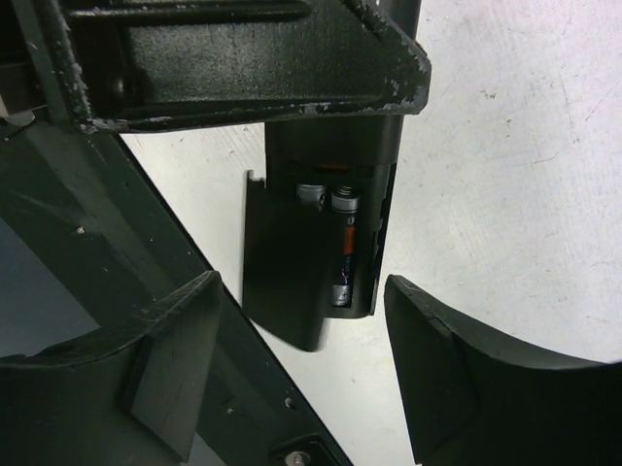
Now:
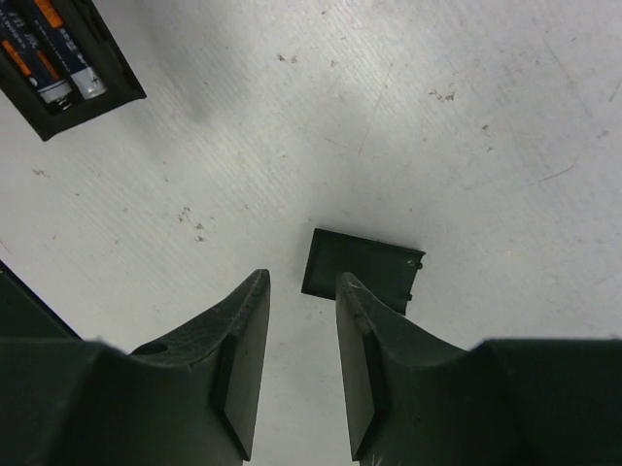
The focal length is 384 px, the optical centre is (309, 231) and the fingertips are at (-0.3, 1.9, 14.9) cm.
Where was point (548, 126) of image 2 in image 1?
[546, 128]
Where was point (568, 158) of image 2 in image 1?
[552, 151]
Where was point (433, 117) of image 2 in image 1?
[478, 108]
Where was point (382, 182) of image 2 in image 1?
[434, 144]
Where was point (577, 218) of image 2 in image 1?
[548, 192]
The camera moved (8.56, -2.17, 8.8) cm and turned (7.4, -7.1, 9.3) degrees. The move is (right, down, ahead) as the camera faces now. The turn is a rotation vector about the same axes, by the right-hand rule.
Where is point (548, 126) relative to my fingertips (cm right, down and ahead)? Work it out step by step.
Same point in image 1: (546, 128)
Lens distortion: small
Corrected for the turn = (546, 128) rotated by (-7.4, 7.1, -9.3) degrees = (590, 131)
Disparity in x = 590 - 548 = 42 px
Pixels from centre = 590 - 309 = 281 px
Depth = (focal length · move right - pixels from centre · move ahead) / disparity = (384 · 8.56 - 281 · 8.8) / 42 = (3287.04 - 2472.8) / 42 = 814.24 / 42 = 19.4 cm
Right of the camera ≈ 12.2 cm
Down from the camera ≈ -5.4 cm
Offset = (right, down, depth) - fingertips = (12.2, -5.4, 19.4) - (-0.3, 1.9, 14.9) = (12.5, -7.3, 4.5) cm
If I closed now, would that point be between the fingertips? no
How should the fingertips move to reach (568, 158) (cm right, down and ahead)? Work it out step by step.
Same point in image 1: (552, 151)
Lens distortion: small
Corrected for the turn = (552, 151) rotated by (-7.4, 7.1, -9.3) degrees = (603, 152)
Disparity in x = 603 - 568 = 35 px
Pixels from centre = 603 - 309 = 294 px
Depth = (focal length · move right - pixels from centre · move ahead) / disparity = (384 · 8.56 - 294 · 8.8) / 35 = (3287.04 - 2587.2) / 35 = 699.84 / 35 = 20.0 cm
Right of the camera ≈ 13.7 cm
Down from the camera ≈ -3.9 cm
Offset = (right, down, depth) - fingertips = (13.7, -3.9, 20.0) - (-0.3, 1.9, 14.9) = (14.0, -5.8, 5.1) cm
If I closed now, would that point be between the fingertips? no
